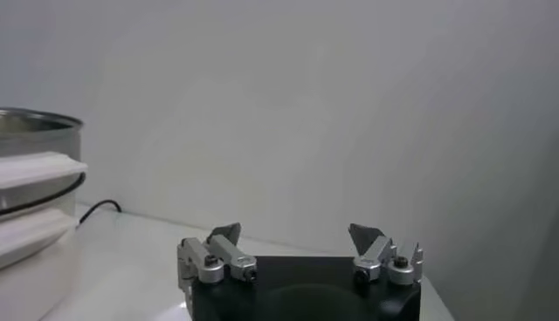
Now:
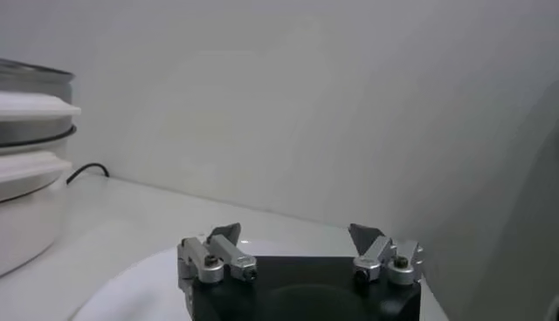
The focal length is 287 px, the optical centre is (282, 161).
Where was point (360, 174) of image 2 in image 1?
[379, 203]
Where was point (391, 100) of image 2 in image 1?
[408, 125]
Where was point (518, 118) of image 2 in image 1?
[550, 138]
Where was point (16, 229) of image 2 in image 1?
[22, 293]
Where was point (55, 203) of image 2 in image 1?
[64, 257]
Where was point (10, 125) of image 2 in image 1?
[14, 189]
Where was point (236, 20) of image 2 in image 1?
[243, 51]
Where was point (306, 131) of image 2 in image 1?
[319, 160]
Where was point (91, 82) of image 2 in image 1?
[102, 119]
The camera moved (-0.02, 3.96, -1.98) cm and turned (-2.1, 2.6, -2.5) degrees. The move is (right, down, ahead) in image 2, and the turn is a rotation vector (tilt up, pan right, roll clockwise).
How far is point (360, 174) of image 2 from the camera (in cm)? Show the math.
Same point in image 1: (379, 203)
Lens distortion: small
Corrected for the turn = (379, 203) rotated by (2.1, -2.6, 2.5) degrees = (363, 196)
Shift in y = 196 - 174 = 22 px
Pixels from centre = 196 - 161 = 35 px
Depth = (focal length × move down - pixels from centre × move ahead) / shift = (287 × 3.96 - 35 × (-1.98)) / 22 = (1136.52 - (-69.3)) / 22 = 1205.82 / 22 = 54.8 cm
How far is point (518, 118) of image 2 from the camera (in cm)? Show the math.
Same point in image 1: (550, 138)
Lens distortion: small
Corrected for the turn = (550, 138) rotated by (2.1, -2.6, 2.5) degrees = (528, 140)
Shift in y = 140 - 118 = 22 px
Pixels from centre = 140 - 161 = -21 px
Depth = (focal length × move down - pixels from centre × move ahead) / shift = (287 × 3.96 - (-21) × (-1.98)) / 22 = (1136.52 - 41.58) / 22 = 1094.94 / 22 = 49.8 cm
